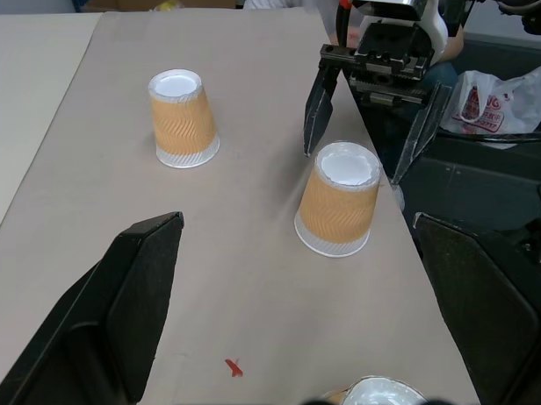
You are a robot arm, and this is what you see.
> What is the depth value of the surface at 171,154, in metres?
Looks like 0.387 m.
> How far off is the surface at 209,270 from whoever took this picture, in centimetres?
Somewhere near 30.7 cm.
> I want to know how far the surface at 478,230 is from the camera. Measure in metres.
Approximately 0.079 m.
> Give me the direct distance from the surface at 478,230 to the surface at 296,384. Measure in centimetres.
They're about 21.3 cm apart.
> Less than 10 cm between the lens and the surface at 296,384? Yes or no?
No.
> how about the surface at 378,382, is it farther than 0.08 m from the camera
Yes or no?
Yes.
